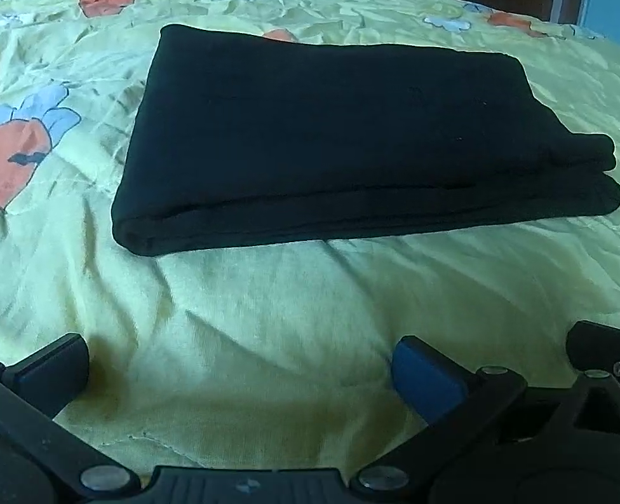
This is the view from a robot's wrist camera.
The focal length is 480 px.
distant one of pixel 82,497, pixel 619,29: pixel 619,29
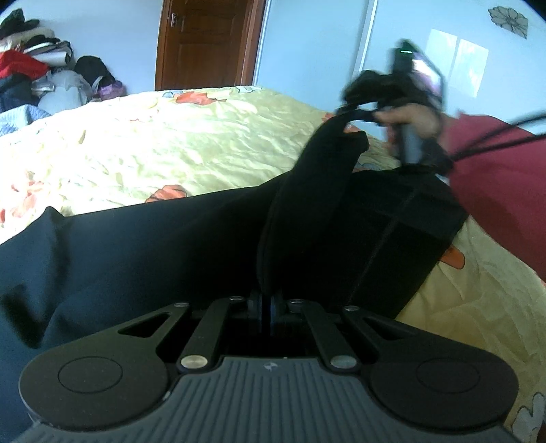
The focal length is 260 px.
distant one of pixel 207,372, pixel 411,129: pixel 411,129
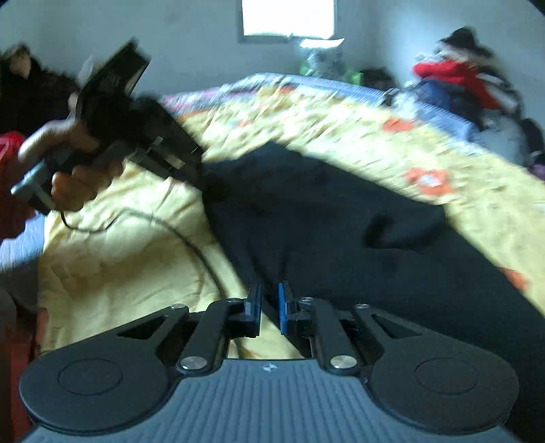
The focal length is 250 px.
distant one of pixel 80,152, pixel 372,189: pixel 372,189
